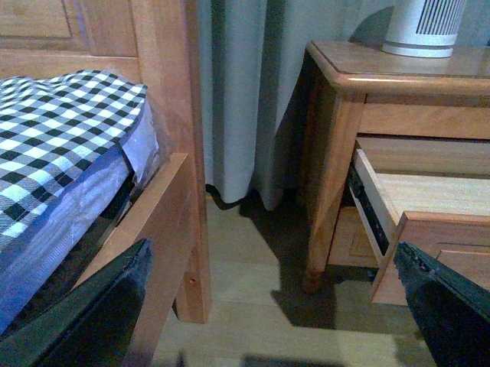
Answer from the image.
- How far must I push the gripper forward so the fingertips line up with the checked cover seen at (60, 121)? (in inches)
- 7.2 in.
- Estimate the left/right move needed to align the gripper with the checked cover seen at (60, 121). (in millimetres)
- Left 171 mm.
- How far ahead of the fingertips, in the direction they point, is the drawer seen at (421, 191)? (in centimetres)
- 29.5 cm.
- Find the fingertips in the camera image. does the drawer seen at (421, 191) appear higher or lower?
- Higher.
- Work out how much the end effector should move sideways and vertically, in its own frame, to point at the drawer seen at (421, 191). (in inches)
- Right 9.6 in / down 6.0 in.
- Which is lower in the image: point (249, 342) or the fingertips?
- Point (249, 342).
